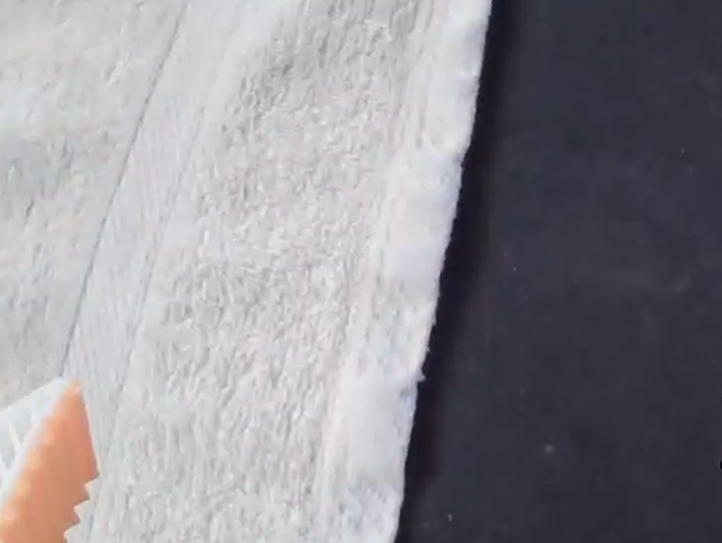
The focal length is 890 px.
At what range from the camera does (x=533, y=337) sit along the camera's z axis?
0.19m

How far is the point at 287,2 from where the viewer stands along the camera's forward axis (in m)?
0.23

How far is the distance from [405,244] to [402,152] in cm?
2.3

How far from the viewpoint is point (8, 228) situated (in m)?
0.22

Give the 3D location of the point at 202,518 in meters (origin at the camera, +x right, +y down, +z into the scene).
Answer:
(-0.036, 0.055, 0.187)

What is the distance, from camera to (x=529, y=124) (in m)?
0.21

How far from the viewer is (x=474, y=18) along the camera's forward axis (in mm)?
216

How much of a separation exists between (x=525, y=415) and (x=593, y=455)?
1.8 centimetres

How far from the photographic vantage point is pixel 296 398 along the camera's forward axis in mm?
192

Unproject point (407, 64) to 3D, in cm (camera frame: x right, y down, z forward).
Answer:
(1.1, -5.1, 21.5)

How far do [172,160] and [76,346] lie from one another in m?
0.05

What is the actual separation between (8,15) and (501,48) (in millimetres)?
149

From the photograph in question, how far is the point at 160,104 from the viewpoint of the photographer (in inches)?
8.76

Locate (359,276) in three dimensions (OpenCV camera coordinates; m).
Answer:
(0.000, 0.001, 0.199)

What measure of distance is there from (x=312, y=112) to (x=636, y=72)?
3.24 inches

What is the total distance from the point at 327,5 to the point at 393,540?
0.445 ft

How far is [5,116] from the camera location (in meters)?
0.23

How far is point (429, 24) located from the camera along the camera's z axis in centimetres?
21.8
